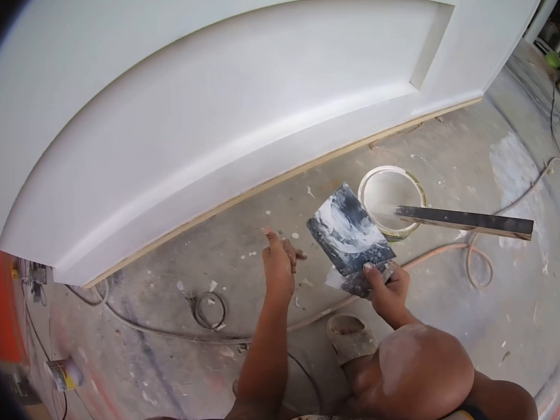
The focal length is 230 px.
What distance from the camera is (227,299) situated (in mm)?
619

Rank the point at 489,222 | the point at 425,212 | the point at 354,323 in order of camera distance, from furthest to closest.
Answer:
the point at 354,323 > the point at 425,212 > the point at 489,222

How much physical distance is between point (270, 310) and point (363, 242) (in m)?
0.21

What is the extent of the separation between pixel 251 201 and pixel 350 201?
1.316 ft

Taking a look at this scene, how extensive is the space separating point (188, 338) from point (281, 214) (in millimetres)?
490

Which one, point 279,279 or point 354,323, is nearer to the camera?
point 279,279

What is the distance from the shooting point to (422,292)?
550 mm

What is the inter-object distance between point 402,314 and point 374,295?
73mm

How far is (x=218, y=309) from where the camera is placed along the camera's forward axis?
1.998 ft

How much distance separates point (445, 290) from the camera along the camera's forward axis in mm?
531

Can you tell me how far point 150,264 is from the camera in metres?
0.67

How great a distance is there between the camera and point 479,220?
0.949 ft

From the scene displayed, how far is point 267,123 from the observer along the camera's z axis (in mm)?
483

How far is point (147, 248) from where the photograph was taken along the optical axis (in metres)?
0.61

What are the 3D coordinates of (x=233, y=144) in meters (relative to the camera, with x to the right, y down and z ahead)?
(-0.105, -0.143, 0.482)

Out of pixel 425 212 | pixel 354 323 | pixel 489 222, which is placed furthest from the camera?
pixel 354 323

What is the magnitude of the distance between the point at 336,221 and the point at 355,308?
1.069 feet

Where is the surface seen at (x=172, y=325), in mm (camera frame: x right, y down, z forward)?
(-356, 363, 605)

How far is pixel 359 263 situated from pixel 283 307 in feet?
0.55

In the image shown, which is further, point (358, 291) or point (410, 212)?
point (410, 212)

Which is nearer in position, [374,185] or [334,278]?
[334,278]

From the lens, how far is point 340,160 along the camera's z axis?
2.381 ft

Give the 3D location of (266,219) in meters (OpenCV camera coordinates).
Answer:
(-0.041, 0.028, 0.685)
